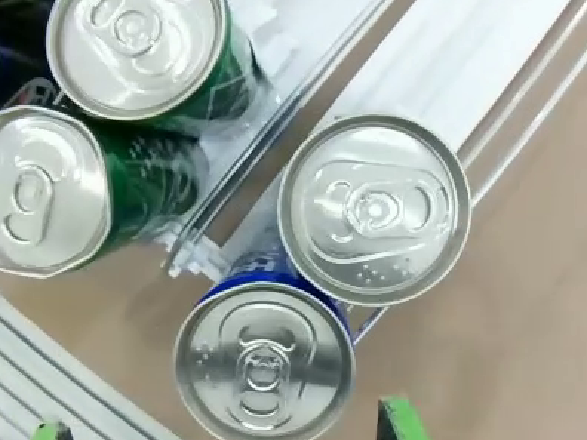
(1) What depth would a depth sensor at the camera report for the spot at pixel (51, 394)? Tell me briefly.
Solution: Looks like 0.449m.
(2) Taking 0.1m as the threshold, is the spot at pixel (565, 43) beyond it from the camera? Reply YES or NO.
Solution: YES
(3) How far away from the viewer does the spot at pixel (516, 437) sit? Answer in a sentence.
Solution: It's 0.294m away.
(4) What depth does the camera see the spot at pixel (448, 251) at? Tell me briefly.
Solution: Around 0.138m.
